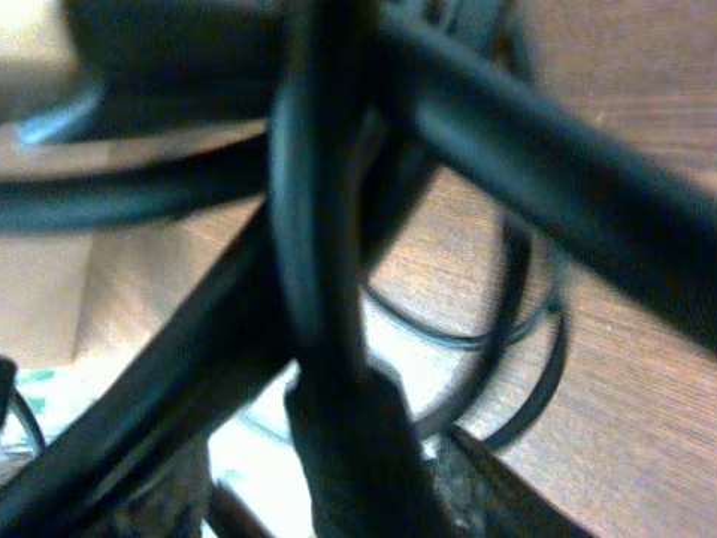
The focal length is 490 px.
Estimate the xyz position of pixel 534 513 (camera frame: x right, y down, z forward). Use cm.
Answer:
(2.2, 3.1, 6.2)

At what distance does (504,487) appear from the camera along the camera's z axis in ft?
0.223

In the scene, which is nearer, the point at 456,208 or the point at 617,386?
the point at 617,386

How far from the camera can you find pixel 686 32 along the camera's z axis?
220 millimetres

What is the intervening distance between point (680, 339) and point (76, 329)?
81.1 cm

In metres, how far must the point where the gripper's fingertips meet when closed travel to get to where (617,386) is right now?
0.180

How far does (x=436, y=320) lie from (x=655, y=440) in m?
0.120

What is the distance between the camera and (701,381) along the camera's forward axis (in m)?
0.205

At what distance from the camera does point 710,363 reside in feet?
0.667

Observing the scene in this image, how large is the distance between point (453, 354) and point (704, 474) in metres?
0.122

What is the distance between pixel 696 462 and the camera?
0.203 m

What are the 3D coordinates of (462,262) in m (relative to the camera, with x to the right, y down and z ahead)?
(0.060, -0.004, 0.286)

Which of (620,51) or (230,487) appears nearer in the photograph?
(620,51)

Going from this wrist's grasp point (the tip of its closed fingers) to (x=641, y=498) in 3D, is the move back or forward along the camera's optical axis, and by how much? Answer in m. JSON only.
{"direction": "forward", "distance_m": 0.120}

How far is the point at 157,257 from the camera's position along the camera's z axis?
22.35 inches

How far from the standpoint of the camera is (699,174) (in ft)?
0.695

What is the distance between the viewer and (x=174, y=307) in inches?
20.79

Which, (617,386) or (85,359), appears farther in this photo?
(85,359)

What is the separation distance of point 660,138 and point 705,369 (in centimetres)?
10.1

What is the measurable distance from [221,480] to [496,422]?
286mm

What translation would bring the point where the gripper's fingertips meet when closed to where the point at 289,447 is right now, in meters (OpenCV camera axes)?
(-0.048, 0.104, 0.279)

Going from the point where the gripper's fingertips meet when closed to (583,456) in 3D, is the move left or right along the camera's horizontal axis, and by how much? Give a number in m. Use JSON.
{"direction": "right", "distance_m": 0.111}

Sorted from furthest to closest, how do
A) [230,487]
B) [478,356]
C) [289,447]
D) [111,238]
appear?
1. [111,238]
2. [230,487]
3. [289,447]
4. [478,356]

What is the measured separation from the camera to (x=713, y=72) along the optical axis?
0.212 meters

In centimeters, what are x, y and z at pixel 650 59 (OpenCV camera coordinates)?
(13.3, -9.6, 22.9)

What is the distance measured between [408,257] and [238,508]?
0.273m

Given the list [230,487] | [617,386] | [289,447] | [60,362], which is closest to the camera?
[617,386]
